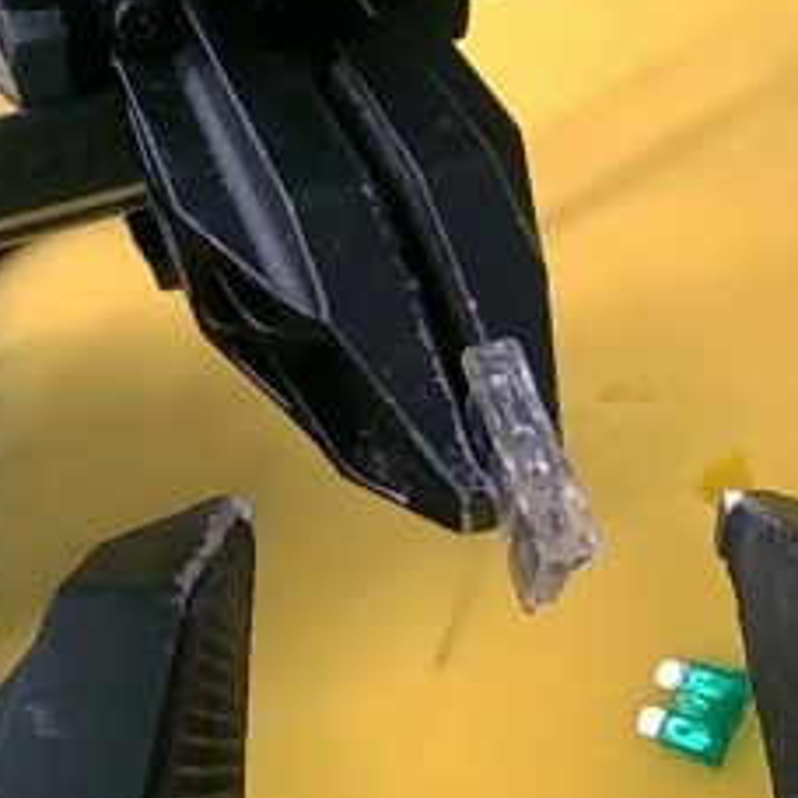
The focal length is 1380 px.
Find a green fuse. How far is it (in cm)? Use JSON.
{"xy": [712, 694], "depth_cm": 25.2}
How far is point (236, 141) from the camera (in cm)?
13.4
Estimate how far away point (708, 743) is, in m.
0.247
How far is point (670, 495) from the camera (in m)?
0.285
